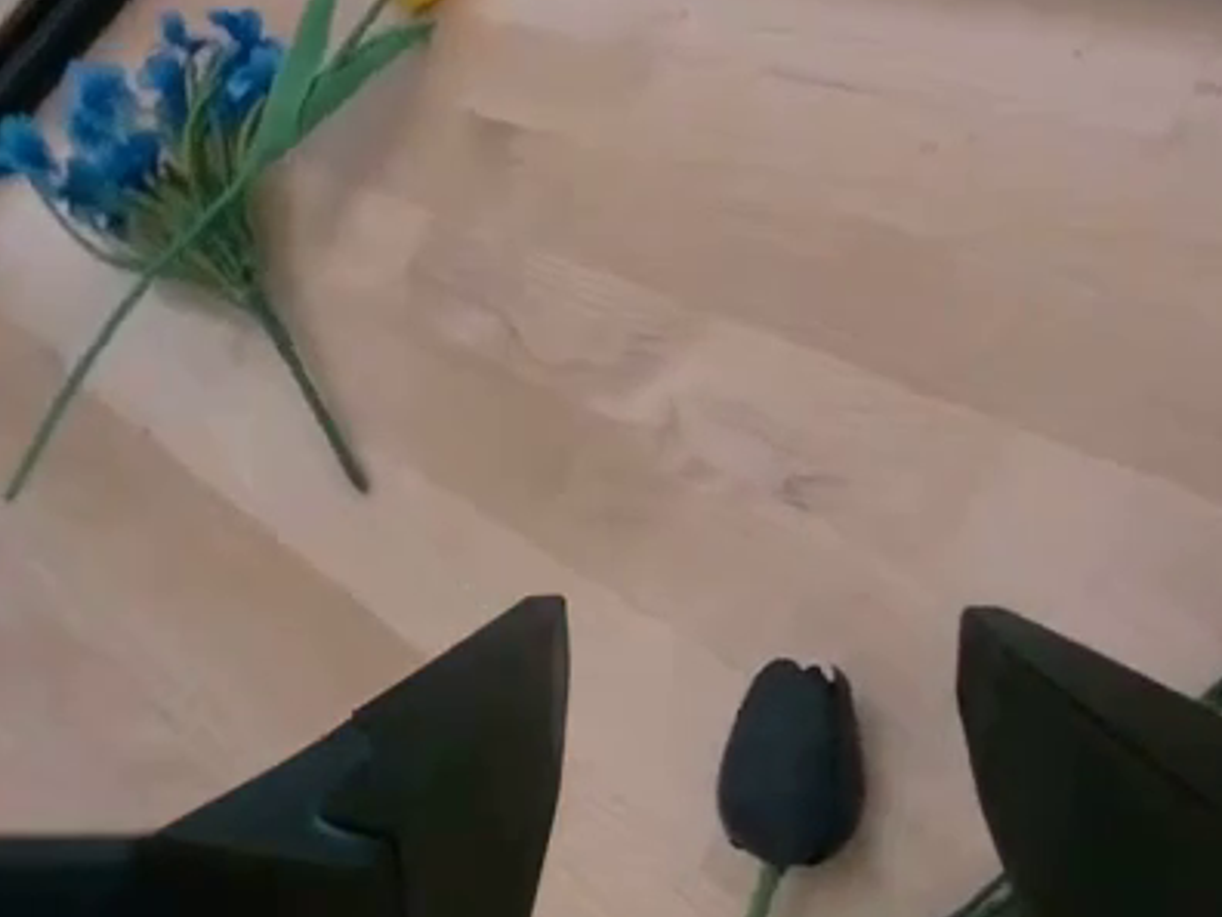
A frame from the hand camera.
Ignore everything else; how wide is the dark bud at (791,764)? Give it in m. Round it. Number only.

0.03

What distance is the green stem at (773,872) from the camera at? Give it in m. Round it. Number only.

0.23

How long is the dark bud at (791,764), as best you can tell? Give it in m. Round it. Number only.

0.04

Estimate how far from the lens the dark bud at (791,764) is. Give it in m. Round it. Number only.

0.22

